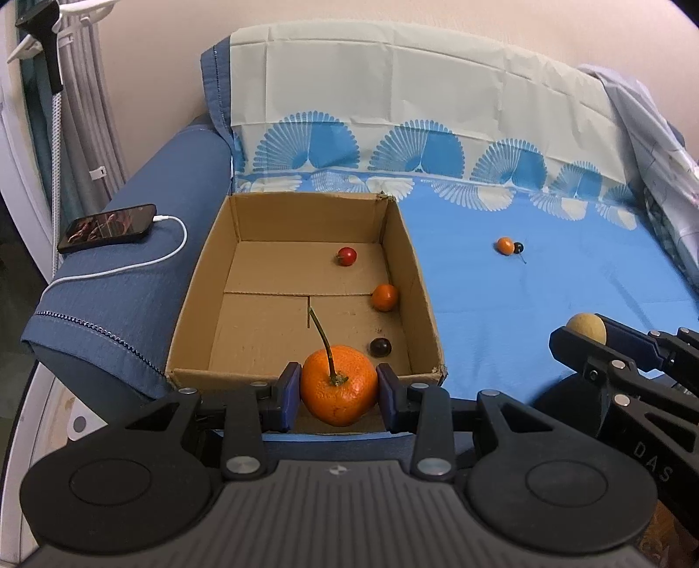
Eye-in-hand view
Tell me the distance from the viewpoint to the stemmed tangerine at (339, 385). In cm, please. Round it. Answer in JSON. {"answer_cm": 13}
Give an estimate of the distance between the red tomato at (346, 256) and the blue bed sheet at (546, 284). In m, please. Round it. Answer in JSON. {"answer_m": 0.42}
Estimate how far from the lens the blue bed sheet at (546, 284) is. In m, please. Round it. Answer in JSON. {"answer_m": 0.58}
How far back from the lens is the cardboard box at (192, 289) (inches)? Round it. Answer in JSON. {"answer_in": 14}
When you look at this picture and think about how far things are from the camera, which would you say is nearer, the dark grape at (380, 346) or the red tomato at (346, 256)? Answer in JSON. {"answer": "dark grape"}
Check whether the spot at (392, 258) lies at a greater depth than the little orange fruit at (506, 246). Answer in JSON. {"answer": false}
